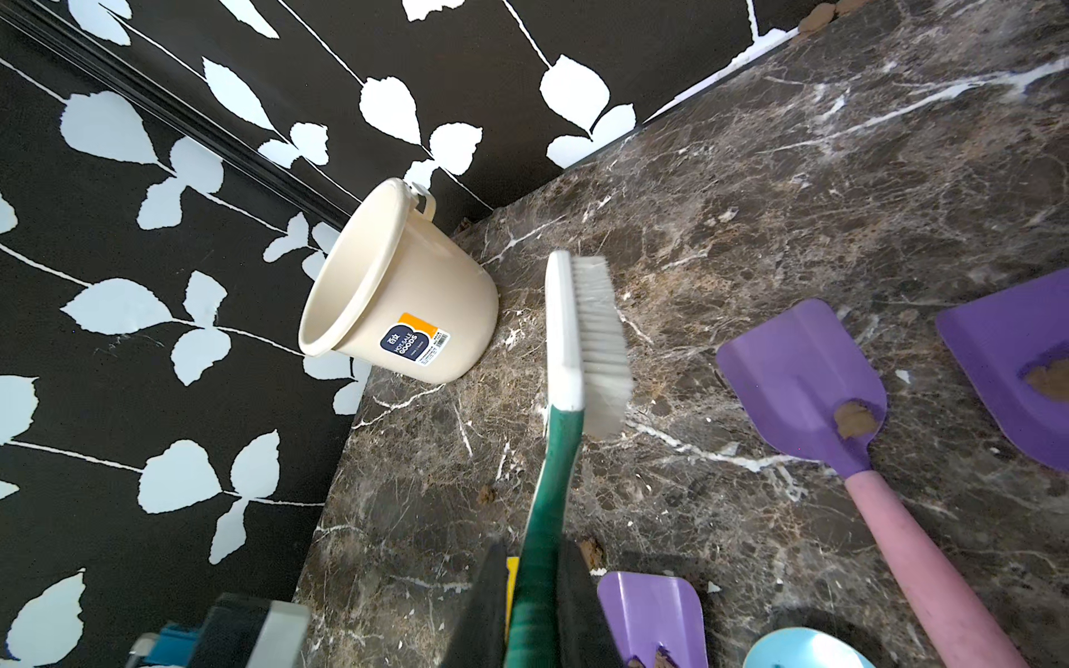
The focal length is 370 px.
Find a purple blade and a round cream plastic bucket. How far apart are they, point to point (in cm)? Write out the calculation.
Purple blade: pixel (796, 367), depth ≈ 24.4 cm
Round cream plastic bucket: pixel (402, 300), depth ≈ 39.3 cm
Difference in the image plane ≈ 31.2 cm
Depth difference = 39.3 - 24.4 = 14.9 cm
Distance = √(difference in the image plane² + depth difference²) = √(31.2² + 14.9²) = 34.6 cm
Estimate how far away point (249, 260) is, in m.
0.668
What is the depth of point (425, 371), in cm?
46.7
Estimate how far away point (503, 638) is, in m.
0.069
